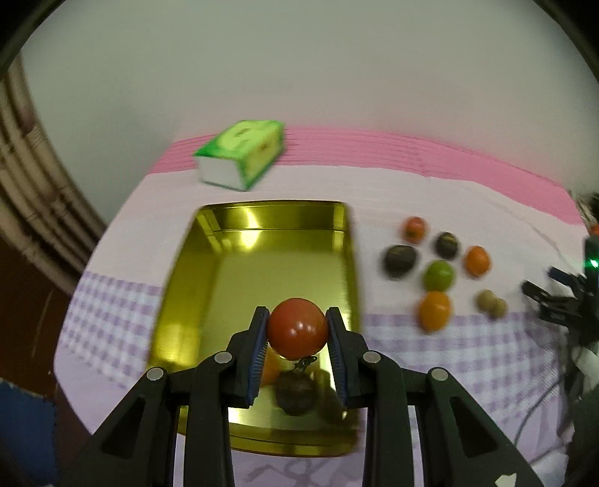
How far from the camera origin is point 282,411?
166mm

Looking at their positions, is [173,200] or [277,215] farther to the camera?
[173,200]

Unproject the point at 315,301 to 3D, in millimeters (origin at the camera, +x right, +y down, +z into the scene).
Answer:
(18, 47, 226)

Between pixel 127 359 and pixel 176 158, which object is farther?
pixel 176 158

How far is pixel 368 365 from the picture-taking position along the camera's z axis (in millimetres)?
71

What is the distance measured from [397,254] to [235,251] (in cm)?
18.3

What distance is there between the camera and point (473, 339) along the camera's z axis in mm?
182

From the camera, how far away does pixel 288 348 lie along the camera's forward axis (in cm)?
10.0

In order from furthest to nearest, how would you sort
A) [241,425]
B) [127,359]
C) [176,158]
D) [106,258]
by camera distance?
1. [176,158]
2. [106,258]
3. [127,359]
4. [241,425]

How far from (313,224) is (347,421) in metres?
0.21

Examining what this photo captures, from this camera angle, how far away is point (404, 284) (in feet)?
0.75

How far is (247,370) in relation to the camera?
0.235 ft

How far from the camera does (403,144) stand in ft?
1.28

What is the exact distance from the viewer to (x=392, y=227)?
0.903ft

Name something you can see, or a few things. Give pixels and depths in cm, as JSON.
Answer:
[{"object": "red tomato", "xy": [297, 327], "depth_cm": 10.1}, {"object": "dark round fruit", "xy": [295, 393], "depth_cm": 15.1}, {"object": "green tissue pack", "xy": [241, 157], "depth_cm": 29.2}, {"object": "orange fruit", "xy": [270, 368], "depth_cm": 16.6}, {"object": "gold tin", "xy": [261, 262], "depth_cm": 25.6}]

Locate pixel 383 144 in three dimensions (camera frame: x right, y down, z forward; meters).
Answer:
(0.167, -0.213, 0.393)

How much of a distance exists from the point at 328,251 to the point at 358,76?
35.5 centimetres

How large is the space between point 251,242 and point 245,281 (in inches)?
2.05
